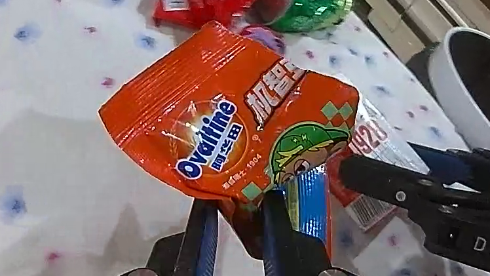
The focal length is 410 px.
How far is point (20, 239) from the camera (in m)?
0.148
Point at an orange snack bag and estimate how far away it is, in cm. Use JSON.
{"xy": [222, 118], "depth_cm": 10.7}
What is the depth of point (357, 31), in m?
0.342
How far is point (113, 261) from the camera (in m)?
0.157
